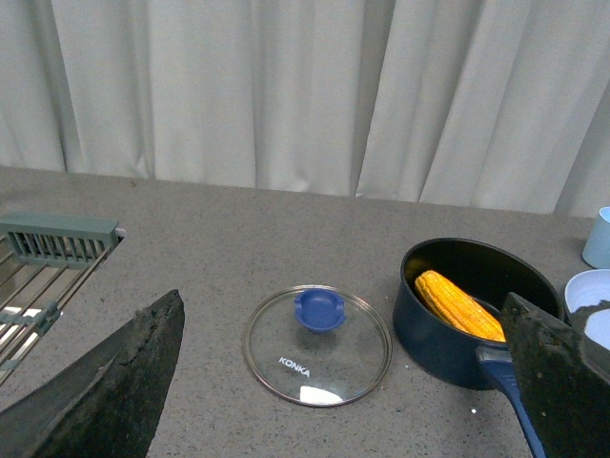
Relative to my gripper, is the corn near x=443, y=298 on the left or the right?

right

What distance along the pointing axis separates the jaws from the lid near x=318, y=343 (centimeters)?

23.9 cm

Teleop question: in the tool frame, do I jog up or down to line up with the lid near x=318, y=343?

down

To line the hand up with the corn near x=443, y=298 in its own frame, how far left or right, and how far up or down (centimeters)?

right by 14.8 cm, down by 20.9 cm

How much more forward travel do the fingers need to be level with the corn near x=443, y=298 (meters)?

0.257 m

